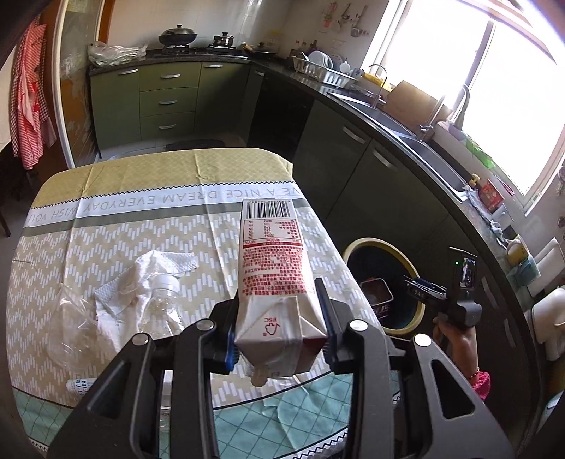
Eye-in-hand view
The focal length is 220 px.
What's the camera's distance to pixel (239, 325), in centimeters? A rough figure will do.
8 cm or so.
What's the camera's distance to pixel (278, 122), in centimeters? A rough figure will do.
124 cm or so.
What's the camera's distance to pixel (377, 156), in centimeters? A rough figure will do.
71 cm or so.
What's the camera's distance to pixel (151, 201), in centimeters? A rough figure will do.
32 cm or so.
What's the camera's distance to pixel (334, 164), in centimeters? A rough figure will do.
94 cm or so.
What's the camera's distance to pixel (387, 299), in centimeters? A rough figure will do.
46 cm or so.
